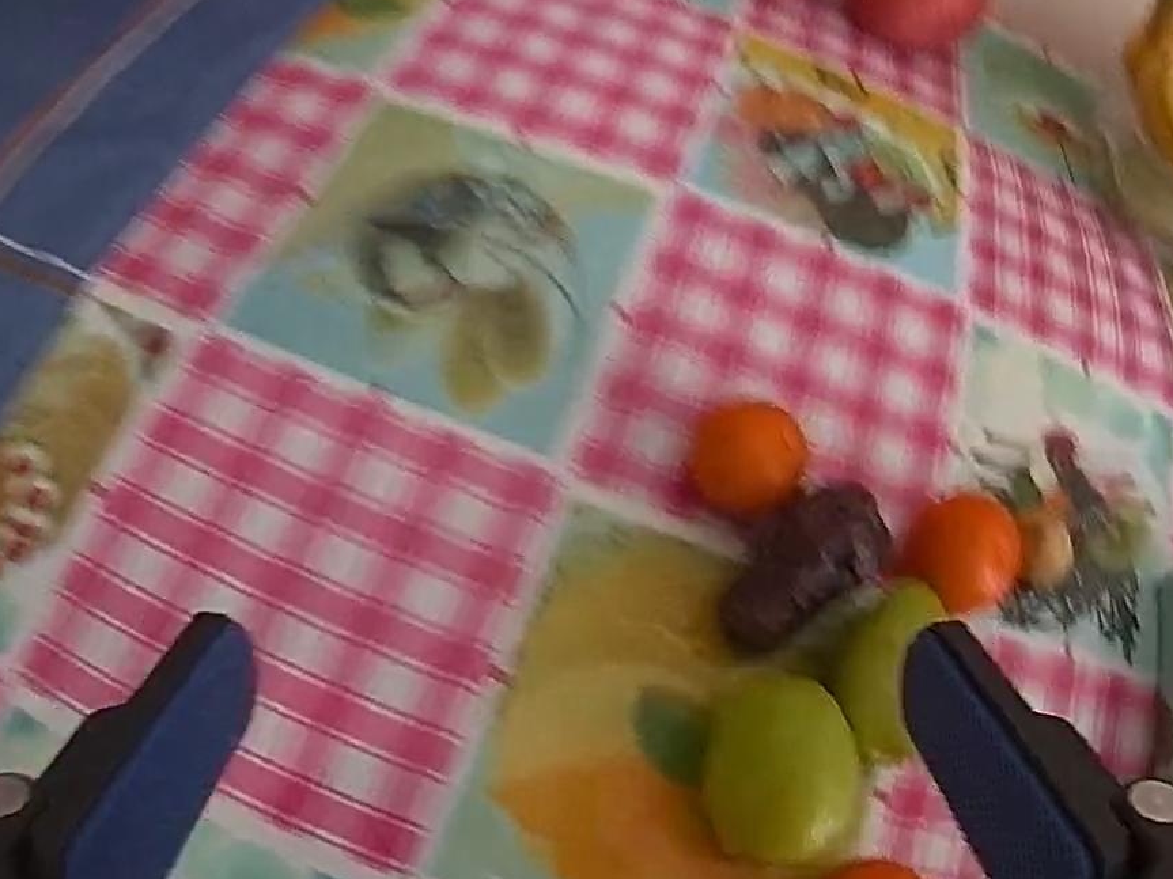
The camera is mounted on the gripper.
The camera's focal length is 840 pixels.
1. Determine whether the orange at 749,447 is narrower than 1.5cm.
no
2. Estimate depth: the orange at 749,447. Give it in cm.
22.9
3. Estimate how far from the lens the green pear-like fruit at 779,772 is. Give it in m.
0.181
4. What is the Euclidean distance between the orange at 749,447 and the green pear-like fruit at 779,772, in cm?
9.0
